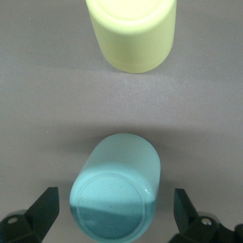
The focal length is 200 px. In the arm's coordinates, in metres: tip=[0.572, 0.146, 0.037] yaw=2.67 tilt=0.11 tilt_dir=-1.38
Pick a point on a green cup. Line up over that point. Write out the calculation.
Green cup: pixel (116, 184)
Where the gripper would land: (118, 193)
Offset right in the image ≈ 0.004 m
Offset up in the image ≈ 0.022 m
Image right, in the arm's axes = (cos(yaw), sin(yaw)) = (cos(2.67), sin(2.67)) = (-0.891, 0.454)
Image up, in the arm's axes = (-sin(yaw), cos(yaw)) = (-0.454, -0.891)
Move = offset right × image right + offset up × image up = 0.004 × (-0.891, 0.454) + 0.022 × (-0.454, -0.891) = (-0.014, -0.018) m
New position = tip + move = (0.572, 0.146) + (-0.014, -0.018) = (0.558, 0.128) m
Length of the move = √((-0.014)² + (-0.018)²) = 0.023 m
Lined up before the move (within 0.02 m)? 0.023 ≥ 0.02, so no
